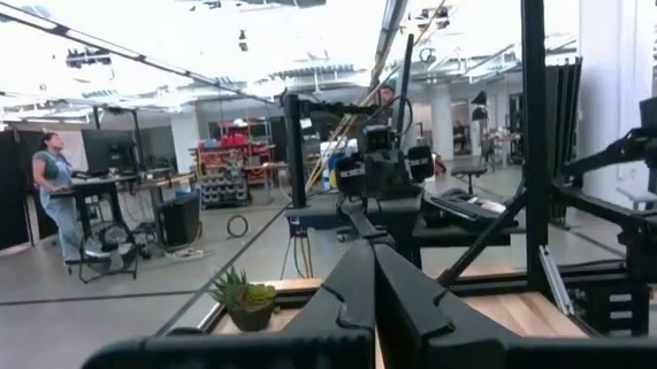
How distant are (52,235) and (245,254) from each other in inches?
110.80

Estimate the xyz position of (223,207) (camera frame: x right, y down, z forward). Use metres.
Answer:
(-1.444, 0.321, 5.205)

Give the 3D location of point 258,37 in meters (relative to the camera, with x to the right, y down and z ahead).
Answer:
(-0.834, -1.757, 4.516)

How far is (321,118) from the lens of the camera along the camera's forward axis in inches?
59.14

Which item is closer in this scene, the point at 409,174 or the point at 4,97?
the point at 409,174

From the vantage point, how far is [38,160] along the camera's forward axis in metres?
3.74

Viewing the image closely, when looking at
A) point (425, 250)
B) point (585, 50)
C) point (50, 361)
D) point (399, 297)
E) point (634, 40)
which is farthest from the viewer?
point (585, 50)

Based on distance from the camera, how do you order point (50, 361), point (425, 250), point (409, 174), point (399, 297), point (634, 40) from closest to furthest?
point (399, 297)
point (409, 174)
point (425, 250)
point (50, 361)
point (634, 40)

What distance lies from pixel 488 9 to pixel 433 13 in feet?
2.15

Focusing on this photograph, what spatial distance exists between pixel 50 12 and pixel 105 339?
312.7 centimetres

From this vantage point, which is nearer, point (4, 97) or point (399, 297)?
point (399, 297)

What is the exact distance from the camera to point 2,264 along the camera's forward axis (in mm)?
3910

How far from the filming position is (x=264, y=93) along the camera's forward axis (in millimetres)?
4824

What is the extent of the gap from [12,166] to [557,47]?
6.34 m

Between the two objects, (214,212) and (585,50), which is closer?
(585,50)

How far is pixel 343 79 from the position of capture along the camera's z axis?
4750 millimetres

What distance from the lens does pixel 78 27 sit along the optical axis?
12.603ft

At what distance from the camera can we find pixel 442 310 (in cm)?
6.5

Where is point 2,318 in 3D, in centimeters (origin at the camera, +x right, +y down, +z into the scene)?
(-234.2, 97.0, 272.4)

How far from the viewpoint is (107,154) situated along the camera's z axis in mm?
4129

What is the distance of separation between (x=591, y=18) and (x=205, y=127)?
4.67 meters

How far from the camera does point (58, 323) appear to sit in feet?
8.51

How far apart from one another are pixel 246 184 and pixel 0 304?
2772 mm
